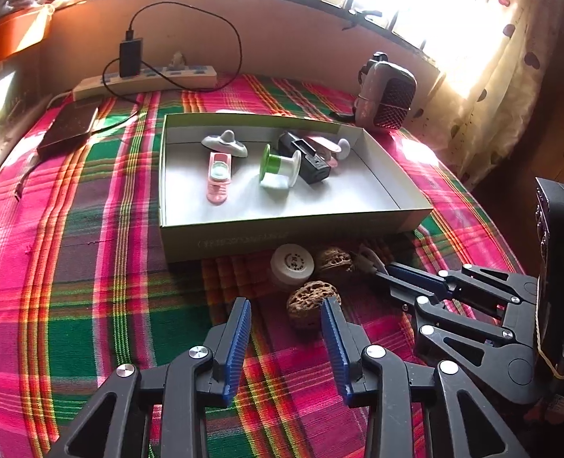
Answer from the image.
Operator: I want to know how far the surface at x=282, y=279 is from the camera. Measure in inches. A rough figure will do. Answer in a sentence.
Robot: In this image, the depth of the surface at x=282, y=279 is roughly 6 inches.
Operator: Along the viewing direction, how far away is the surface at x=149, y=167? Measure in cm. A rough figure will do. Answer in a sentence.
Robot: The estimated depth of the surface at x=149, y=167 from the camera is 20 centimeters.
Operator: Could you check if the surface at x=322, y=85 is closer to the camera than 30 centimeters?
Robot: no
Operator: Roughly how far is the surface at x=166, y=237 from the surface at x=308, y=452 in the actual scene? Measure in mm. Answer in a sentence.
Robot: From the surface at x=166, y=237 to the surface at x=308, y=452 it is 143 millimeters.
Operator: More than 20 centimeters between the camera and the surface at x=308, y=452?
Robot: no
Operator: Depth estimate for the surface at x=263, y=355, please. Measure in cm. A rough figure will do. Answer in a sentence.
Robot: The estimated depth of the surface at x=263, y=355 from the camera is 13 centimeters.
